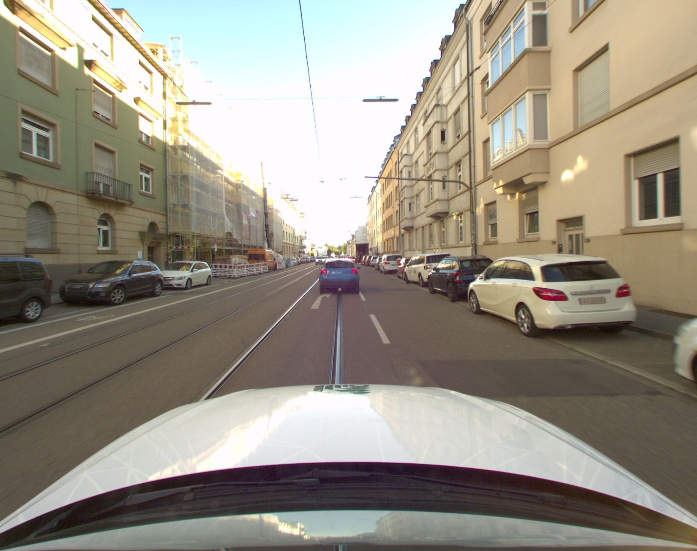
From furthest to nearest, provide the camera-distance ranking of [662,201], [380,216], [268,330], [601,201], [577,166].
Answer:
1. [380,216]
2. [577,166]
3. [601,201]
4. [662,201]
5. [268,330]

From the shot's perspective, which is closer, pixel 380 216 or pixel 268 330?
pixel 268 330

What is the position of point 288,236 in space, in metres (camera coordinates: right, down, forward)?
(-14.22, -9.14, 78.85)

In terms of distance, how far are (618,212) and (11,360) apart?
1383cm

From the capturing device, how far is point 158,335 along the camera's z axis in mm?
6878

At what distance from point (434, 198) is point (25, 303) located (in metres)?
22.4

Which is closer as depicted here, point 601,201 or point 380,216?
point 601,201

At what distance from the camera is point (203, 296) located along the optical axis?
47.5 feet

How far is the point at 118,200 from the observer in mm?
17463

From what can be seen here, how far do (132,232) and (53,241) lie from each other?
5.41 m

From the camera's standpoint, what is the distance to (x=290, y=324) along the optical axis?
7.76 metres

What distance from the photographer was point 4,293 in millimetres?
8209

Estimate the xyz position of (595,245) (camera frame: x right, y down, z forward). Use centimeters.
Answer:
(737, -91, 1038)

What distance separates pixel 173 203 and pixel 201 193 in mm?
2553

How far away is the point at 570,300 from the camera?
6.22 metres

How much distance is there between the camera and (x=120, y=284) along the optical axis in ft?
41.3

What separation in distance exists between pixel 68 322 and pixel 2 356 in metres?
3.79

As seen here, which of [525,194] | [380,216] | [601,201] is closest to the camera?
[601,201]

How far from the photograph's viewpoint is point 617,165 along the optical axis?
9425mm

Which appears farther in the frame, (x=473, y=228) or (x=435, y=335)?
(x=473, y=228)

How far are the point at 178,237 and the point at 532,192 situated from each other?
24580 millimetres

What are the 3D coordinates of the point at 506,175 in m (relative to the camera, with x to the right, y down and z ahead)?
(6.55, -4.15, 14.18)

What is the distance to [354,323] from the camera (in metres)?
8.06
